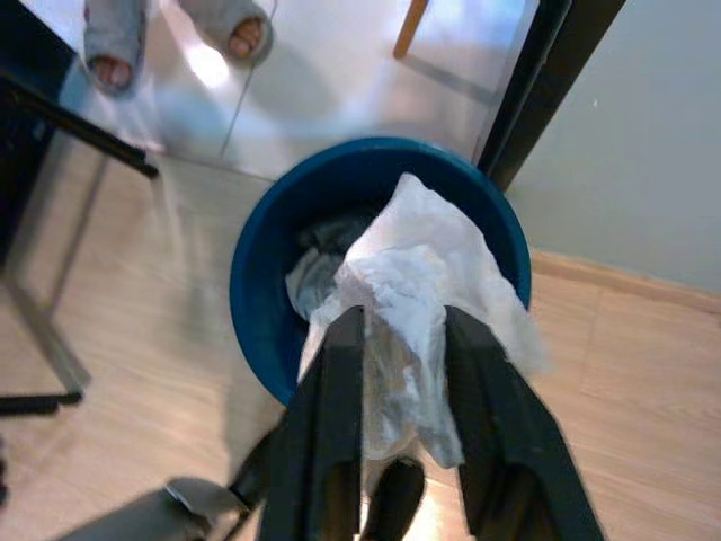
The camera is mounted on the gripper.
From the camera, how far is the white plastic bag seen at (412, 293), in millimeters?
99mm
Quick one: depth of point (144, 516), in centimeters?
34cm
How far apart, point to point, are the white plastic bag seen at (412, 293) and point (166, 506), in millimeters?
368mm
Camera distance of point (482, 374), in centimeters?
8cm
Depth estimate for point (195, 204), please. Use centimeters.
77cm
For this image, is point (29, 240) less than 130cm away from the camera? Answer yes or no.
yes
